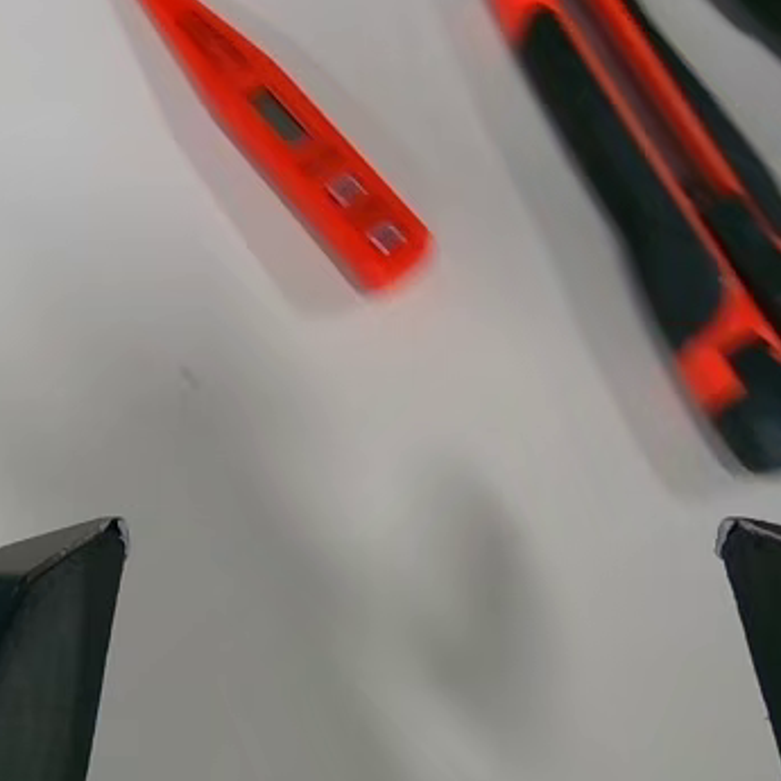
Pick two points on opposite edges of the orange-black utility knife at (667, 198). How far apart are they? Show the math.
True span: about 2.9 cm
Endpoints: (619, 223), (754, 154)
Span in the image = sqrt((754 - 619)^2 + (223 - 154)^2) = 152 px
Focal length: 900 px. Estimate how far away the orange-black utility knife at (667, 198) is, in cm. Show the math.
Depth = focal length * true span / span in the image = 900 * 2.9 / 152 = 17.2 cm
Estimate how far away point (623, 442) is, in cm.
16.7
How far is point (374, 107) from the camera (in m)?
0.17
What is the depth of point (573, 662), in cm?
16.0
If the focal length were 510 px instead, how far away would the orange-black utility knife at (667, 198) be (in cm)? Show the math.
Depth = focal length * true span / span in the image = 510 * 2.9 / 152 = 9.7 cm
